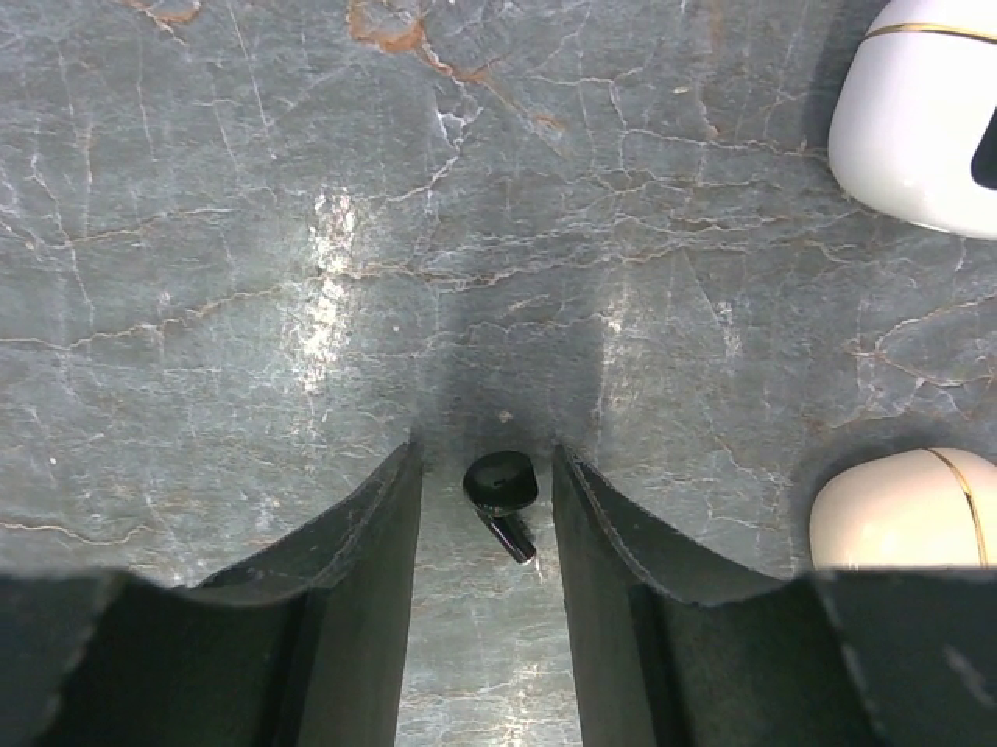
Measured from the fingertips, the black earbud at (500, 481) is 0.6cm away.
